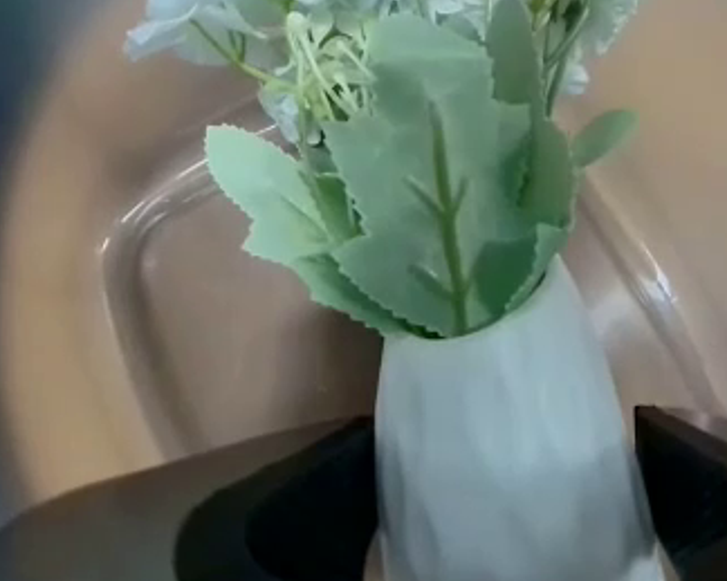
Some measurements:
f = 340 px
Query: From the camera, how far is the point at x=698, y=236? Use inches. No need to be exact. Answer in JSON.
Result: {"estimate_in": 6}
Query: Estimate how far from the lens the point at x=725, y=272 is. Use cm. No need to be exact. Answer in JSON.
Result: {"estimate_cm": 15}
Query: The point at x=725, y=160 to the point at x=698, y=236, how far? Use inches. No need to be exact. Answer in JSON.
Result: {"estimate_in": 3}
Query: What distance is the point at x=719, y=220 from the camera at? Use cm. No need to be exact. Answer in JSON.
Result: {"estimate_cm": 15}
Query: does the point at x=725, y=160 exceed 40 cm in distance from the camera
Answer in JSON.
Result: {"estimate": false}
